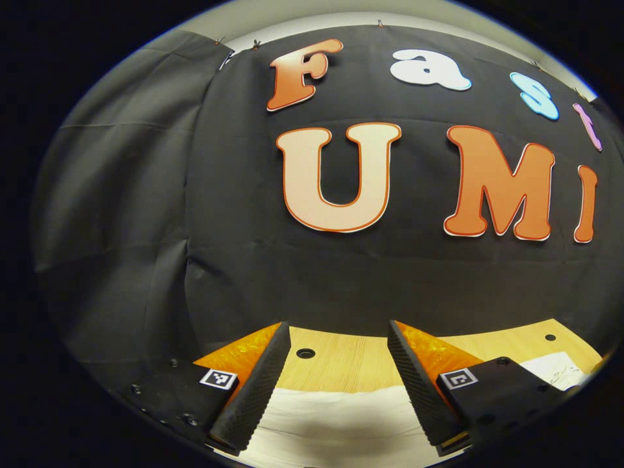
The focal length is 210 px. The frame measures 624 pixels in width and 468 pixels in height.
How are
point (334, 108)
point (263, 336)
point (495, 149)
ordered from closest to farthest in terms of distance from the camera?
point (263, 336)
point (495, 149)
point (334, 108)

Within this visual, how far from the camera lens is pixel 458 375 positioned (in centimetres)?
5.1

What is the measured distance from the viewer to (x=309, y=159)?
1.766 feet

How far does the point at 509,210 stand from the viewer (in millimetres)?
329

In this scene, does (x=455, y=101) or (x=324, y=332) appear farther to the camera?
(x=324, y=332)

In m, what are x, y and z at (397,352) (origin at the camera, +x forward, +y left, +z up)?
(0.105, -0.053, -0.088)

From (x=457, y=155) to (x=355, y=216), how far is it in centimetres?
31.7

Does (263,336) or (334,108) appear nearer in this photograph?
(263,336)

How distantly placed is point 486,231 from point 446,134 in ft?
0.961

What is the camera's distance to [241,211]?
624 millimetres

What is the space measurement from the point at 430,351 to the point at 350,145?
52.8 cm

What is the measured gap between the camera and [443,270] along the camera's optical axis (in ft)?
1.438

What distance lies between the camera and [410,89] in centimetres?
38.9

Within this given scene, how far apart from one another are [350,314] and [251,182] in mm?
549

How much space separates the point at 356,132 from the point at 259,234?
0.438m

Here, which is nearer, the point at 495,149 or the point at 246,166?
the point at 495,149

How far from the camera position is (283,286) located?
24.94 inches

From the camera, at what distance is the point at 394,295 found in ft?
1.656

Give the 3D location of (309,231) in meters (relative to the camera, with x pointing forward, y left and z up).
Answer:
(0.570, 0.008, 0.009)

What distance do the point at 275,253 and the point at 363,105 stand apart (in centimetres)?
55.2

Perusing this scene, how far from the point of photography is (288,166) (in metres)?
0.565

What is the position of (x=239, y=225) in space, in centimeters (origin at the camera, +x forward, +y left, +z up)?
(62.3, 22.8, 3.2)

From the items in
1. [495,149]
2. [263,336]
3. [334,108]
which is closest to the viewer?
[263,336]
